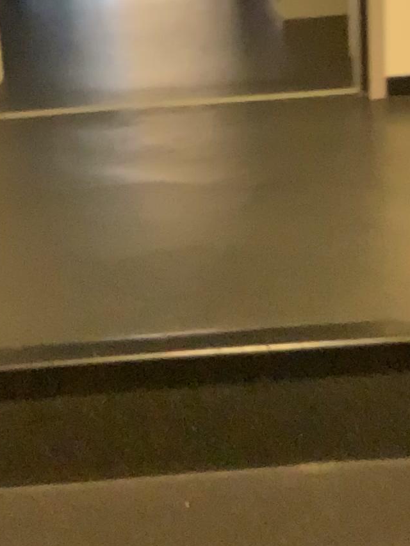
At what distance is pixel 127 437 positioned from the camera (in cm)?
131

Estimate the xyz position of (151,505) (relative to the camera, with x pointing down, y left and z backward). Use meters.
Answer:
(0.28, 0.06, -1.28)

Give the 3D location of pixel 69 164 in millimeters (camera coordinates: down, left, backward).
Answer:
(-215, 266, -2030)

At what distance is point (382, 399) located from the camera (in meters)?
1.29

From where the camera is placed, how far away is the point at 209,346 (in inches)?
50.8

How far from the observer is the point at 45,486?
4.33 ft

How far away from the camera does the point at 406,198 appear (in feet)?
5.62

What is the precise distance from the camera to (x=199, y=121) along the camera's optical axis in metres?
2.28

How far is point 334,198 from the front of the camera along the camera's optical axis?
1.74m

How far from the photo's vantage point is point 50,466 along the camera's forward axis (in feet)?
4.35

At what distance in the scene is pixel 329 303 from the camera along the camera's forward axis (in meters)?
1.36
